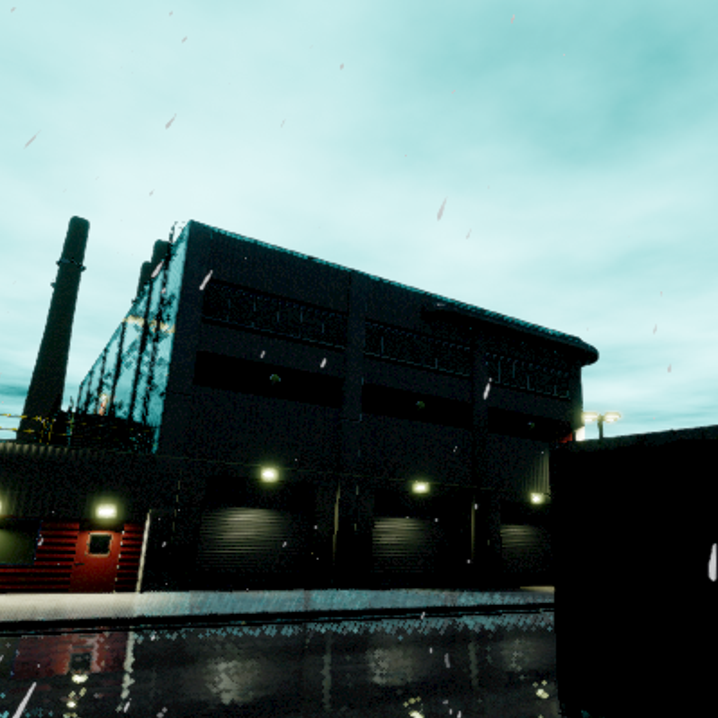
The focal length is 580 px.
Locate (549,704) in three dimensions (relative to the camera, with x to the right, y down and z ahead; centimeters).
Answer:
(351, 638, 1053)

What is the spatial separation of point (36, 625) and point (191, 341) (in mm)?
11859

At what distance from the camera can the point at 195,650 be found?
43.9 ft

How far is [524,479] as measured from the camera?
1260 inches

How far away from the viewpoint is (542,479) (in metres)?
32.7

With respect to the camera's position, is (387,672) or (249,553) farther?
(249,553)

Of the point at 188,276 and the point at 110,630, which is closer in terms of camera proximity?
the point at 110,630

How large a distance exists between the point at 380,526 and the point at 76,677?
1755 centimetres

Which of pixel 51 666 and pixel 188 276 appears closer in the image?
pixel 51 666

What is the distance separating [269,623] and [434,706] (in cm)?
831

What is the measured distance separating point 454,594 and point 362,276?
1549cm

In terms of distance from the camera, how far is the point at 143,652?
13.0m

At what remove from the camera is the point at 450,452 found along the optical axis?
29687 mm

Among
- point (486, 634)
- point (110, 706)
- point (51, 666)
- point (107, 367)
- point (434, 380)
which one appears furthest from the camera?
point (107, 367)

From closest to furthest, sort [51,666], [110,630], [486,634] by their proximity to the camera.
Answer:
[51,666], [110,630], [486,634]

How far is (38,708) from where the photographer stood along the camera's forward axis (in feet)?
29.5

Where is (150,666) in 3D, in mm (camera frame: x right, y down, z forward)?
(-4288, 6332, 11760)

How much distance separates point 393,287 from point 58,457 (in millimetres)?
17328

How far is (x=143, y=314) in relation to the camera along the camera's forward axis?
31299 millimetres

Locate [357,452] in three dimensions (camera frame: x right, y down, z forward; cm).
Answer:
(-8, 435, 2656)

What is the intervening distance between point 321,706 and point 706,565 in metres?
6.52

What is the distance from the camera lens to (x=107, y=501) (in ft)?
68.6

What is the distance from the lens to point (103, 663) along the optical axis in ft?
38.9
